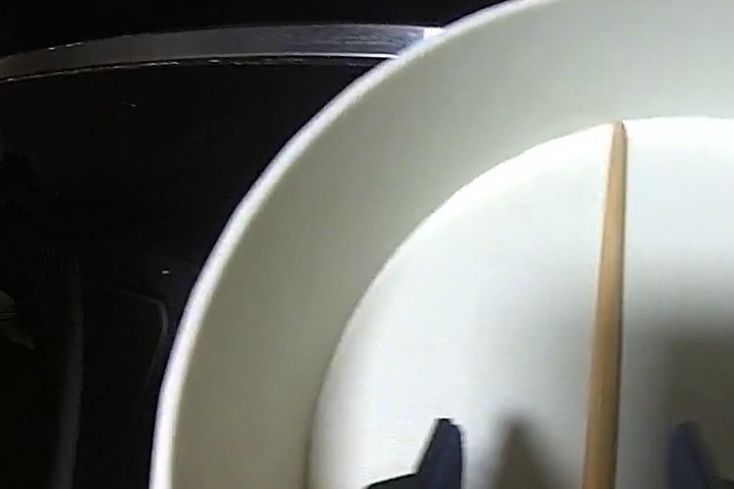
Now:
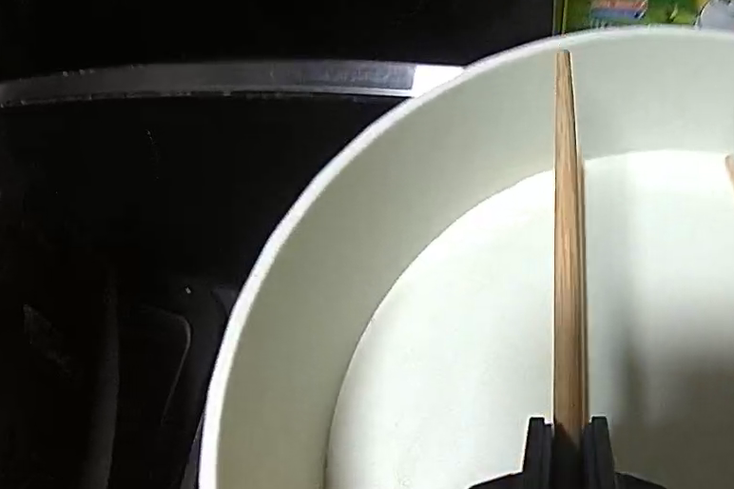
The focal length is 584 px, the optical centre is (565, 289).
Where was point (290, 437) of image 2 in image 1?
[264, 436]
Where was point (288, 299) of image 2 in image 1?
[260, 277]
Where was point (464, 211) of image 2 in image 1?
[467, 179]
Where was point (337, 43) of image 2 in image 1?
[332, 3]
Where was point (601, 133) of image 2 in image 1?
[621, 94]
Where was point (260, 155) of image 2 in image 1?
[248, 124]
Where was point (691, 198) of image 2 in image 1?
[721, 167]
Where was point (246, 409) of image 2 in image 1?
[209, 406]
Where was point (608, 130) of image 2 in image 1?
[630, 91]
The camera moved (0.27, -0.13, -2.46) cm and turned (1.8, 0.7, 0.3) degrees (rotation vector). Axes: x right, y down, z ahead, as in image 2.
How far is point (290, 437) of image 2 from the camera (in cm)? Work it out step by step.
Match in image 1: (264, 436)
Lens distortion: too large to triangulate
Depth by eye ≈ 15.1 cm
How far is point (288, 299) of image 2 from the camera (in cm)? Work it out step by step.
Match in image 1: (260, 277)
Lens distortion: too large to triangulate
Depth by eye ≈ 14.8 cm
